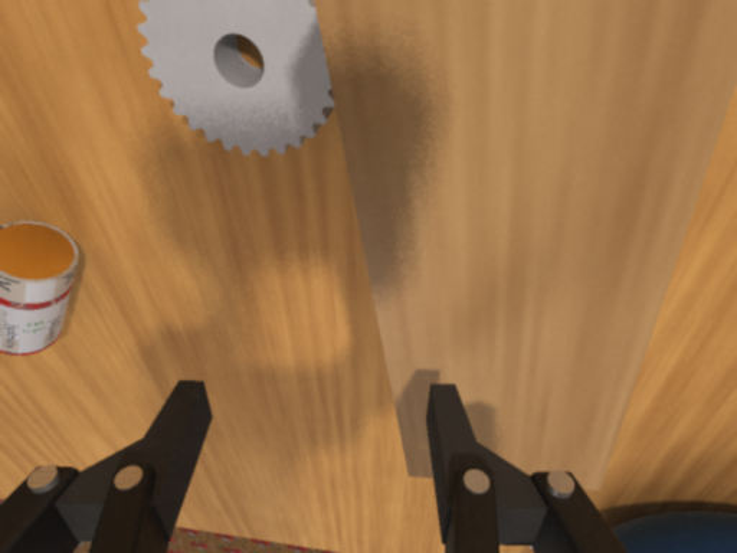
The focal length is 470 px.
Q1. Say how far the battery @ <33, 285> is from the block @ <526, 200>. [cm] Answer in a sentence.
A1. As the crow flies, the battery @ <33, 285> to the block @ <526, 200> is 19.5 centimetres.

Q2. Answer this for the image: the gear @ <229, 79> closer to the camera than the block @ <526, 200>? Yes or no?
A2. No.

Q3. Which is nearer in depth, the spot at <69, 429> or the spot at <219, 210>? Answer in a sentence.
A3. Of the spot at <69, 429> and the spot at <219, 210>, the shallower in depth is the spot at <219, 210>.

